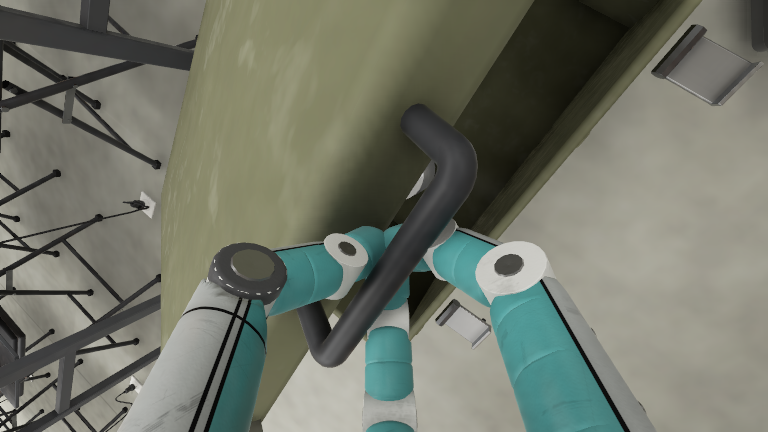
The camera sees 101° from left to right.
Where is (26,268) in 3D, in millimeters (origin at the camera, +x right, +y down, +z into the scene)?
(-2200, 323, 1972)

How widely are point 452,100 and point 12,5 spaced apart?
220.0cm

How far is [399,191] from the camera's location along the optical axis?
5.27 inches

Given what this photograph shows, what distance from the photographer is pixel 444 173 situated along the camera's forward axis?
0.304 feet

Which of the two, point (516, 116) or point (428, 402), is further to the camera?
point (428, 402)

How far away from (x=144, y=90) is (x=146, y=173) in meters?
0.319

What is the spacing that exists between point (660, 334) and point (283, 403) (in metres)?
1.278

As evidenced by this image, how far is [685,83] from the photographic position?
0.299 meters

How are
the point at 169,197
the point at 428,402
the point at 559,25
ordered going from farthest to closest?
the point at 428,402
the point at 559,25
the point at 169,197

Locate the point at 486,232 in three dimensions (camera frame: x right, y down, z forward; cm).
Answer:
(13.1, 2.1, 41.0)

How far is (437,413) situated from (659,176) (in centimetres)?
87.6

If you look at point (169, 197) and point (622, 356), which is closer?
point (169, 197)

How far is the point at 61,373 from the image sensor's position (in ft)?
2.655

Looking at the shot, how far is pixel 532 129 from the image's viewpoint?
67.5 centimetres

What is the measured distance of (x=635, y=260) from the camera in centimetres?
69.4

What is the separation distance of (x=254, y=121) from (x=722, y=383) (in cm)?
103.1

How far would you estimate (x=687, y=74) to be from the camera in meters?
0.296

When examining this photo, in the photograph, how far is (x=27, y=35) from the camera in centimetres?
40.6

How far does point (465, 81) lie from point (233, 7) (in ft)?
0.821

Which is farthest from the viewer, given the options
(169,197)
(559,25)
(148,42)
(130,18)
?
(130,18)

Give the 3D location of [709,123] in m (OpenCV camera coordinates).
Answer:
(0.603, -0.171, 0.594)

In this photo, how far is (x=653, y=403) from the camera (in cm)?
75.0

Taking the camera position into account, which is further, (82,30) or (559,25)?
(559,25)
